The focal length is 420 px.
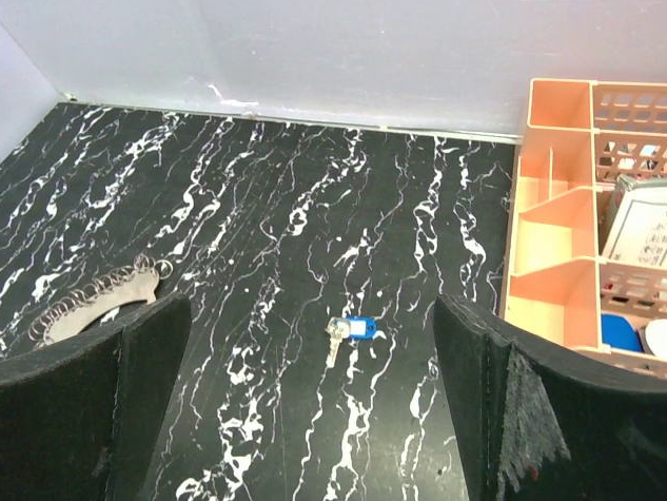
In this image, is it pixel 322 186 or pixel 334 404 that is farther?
pixel 322 186

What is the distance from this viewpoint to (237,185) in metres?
0.585

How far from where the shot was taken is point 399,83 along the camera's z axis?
0.564 m

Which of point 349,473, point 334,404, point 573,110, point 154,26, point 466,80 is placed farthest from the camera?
point 154,26

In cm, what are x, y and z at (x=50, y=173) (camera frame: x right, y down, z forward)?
(-46.0, -12.5, 66.6)

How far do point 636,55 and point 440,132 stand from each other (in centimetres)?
22.7

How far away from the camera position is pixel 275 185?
57.3 cm

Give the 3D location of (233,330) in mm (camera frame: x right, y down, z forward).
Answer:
(-111, 89, 460)

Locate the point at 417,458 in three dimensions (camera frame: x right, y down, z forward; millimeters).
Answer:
(74, 183, 362)

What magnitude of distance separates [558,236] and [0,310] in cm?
67.6

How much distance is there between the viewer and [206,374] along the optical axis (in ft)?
1.428

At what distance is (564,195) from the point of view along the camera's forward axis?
401 mm

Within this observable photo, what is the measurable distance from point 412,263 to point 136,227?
37.7 centimetres

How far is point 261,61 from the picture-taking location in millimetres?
606

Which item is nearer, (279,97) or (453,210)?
(453,210)

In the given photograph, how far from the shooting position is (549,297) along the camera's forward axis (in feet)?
1.336

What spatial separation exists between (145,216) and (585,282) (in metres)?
0.535

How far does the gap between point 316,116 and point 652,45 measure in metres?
0.413

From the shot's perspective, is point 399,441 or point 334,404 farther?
point 334,404

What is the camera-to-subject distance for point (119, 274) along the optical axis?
52.7 cm

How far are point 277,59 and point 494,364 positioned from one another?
23.40 inches

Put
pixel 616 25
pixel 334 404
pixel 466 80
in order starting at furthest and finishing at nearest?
pixel 466 80
pixel 616 25
pixel 334 404

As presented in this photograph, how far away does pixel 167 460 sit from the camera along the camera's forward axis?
0.394 metres
